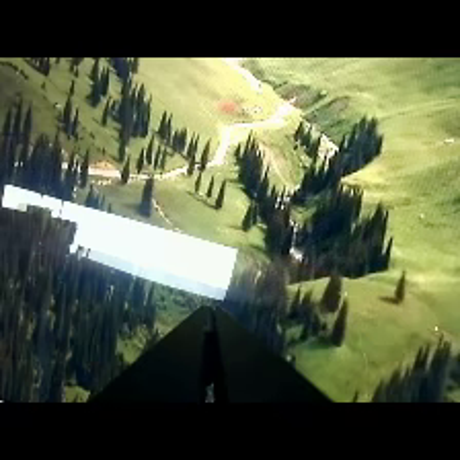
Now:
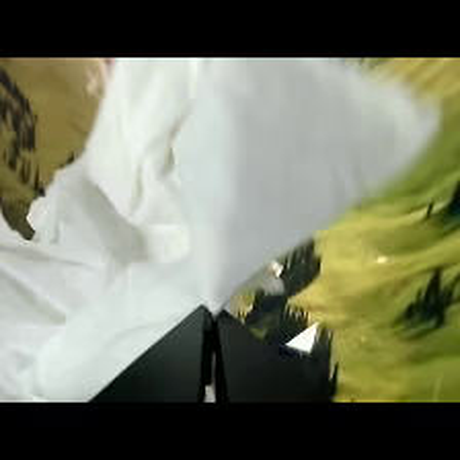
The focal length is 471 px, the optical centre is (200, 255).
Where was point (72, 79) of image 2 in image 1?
out of view
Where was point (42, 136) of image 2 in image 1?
out of view
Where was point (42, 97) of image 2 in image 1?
out of view
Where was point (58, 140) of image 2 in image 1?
out of view
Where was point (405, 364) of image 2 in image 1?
out of view
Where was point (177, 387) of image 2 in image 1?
on the gripper
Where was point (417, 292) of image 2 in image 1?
out of view
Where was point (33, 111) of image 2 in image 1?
out of view
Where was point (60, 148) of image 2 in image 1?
out of view
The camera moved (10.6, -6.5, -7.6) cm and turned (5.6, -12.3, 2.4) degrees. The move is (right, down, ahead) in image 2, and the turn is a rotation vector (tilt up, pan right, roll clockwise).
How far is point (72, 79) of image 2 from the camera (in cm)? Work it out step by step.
Match in image 1: out of view, so can't triangulate
Depth ≈ 49.6 cm
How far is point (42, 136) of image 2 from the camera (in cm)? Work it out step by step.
Match in image 1: out of view, so can't triangulate
Depth ≈ 52.2 cm
